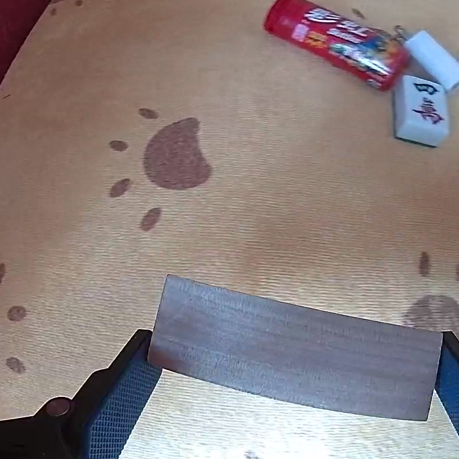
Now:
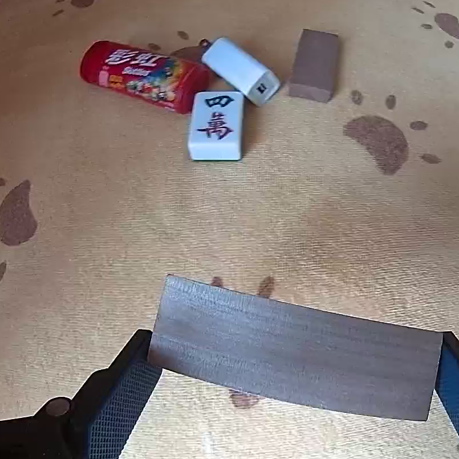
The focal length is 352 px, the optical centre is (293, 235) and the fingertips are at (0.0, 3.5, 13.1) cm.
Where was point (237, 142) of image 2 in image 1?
[447, 131]
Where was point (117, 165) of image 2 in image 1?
[315, 124]
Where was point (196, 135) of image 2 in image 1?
[412, 115]
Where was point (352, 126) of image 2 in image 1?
out of view
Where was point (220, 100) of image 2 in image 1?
[427, 87]
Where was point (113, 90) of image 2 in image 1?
[305, 47]
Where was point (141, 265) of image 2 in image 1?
[353, 232]
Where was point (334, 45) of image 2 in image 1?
out of view
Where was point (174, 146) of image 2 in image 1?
[376, 119]
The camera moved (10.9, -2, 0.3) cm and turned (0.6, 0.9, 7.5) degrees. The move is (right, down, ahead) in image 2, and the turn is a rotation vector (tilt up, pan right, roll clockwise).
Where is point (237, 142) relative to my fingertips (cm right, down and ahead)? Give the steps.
Same point in image 1: (447, 131)
Lens distortion: too large to triangulate
Depth by eye ~ 18.4 cm
Right of the camera ~ -3.0 cm
Down from the camera ~ -5.0 cm
From the fingertips = (right, down, depth) - fingertips = (-3.0, -5.0, 18.4) - (0.0, 3.5, 13.1) = (-3.0, -8.5, 5.3) cm
Is that point where the fingertips would close? no
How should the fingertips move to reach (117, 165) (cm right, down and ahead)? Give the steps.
Same point in image 1: (315, 124)
Lens distortion: too large to triangulate
Depth by eye ~ 19.1 cm
Right of the camera ~ -10.7 cm
Down from the camera ~ -4.2 cm
From the fingertips = (right, down, depth) - fingertips = (-10.7, -4.2, 19.1) - (0.0, 3.5, 13.1) = (-10.7, -7.7, 6.0) cm
Is that point where the fingertips would close? no
